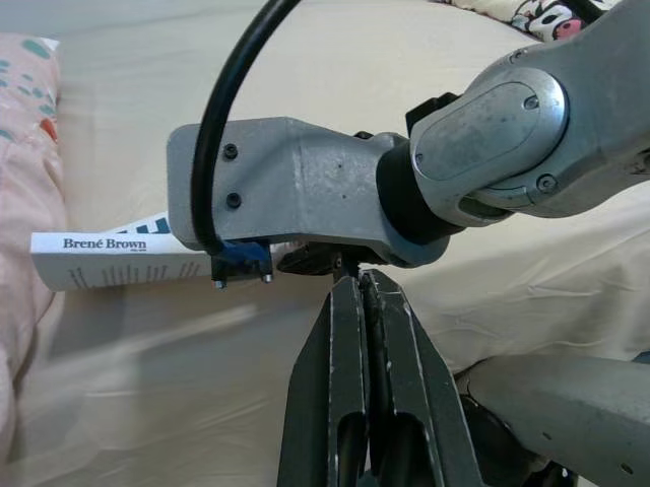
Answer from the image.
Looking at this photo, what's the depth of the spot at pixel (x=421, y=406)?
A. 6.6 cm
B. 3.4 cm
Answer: A
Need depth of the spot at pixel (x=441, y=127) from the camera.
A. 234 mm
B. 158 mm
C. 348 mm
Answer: B
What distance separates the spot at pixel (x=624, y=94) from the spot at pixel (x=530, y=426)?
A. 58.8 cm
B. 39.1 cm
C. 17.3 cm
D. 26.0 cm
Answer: D
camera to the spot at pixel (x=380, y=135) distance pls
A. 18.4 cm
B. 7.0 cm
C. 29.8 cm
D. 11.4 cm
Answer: A
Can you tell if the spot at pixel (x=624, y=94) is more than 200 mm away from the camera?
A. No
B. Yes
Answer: A
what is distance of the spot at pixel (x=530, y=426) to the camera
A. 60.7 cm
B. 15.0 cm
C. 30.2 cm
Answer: C
